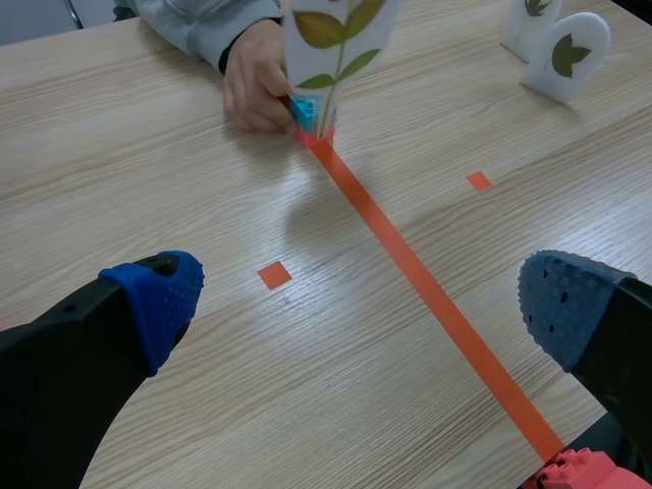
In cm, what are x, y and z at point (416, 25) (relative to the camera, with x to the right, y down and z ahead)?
(11.2, -29.4, 51.3)

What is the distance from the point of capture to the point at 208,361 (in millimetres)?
281

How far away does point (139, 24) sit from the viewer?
18.54 inches

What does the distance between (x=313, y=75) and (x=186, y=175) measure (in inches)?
5.82

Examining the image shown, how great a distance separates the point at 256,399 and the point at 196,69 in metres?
0.358

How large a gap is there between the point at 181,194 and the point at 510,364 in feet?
0.989

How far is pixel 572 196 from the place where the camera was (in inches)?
15.10

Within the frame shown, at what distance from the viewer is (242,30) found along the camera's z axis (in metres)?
0.394

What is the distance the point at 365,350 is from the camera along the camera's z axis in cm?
29.2

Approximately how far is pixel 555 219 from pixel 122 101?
440 millimetres

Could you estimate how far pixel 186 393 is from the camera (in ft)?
0.882

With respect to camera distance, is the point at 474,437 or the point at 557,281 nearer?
the point at 557,281

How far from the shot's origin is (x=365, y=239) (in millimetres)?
340

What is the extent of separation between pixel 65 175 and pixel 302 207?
21.2 cm

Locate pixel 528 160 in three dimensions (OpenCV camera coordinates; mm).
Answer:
(201, -94, 404)

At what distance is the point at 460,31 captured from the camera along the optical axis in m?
0.514

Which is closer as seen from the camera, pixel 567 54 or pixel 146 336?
pixel 146 336

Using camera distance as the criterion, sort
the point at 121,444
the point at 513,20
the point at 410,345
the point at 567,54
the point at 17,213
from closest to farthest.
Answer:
the point at 121,444 → the point at 410,345 → the point at 17,213 → the point at 567,54 → the point at 513,20

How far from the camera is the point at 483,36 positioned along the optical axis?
512 millimetres

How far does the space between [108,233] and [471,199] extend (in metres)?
0.318

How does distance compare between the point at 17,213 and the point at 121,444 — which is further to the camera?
the point at 17,213

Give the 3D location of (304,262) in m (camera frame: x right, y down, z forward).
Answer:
(-0.021, 0.008, 0.325)

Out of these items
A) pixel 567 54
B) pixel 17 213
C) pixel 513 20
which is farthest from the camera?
pixel 513 20
